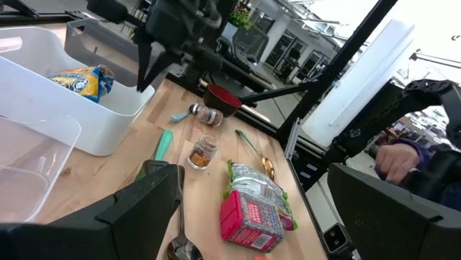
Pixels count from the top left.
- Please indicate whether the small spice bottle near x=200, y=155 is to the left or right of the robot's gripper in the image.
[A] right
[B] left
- B
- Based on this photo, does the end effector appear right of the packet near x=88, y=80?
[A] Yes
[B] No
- A
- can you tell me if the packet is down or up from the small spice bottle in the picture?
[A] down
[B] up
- B
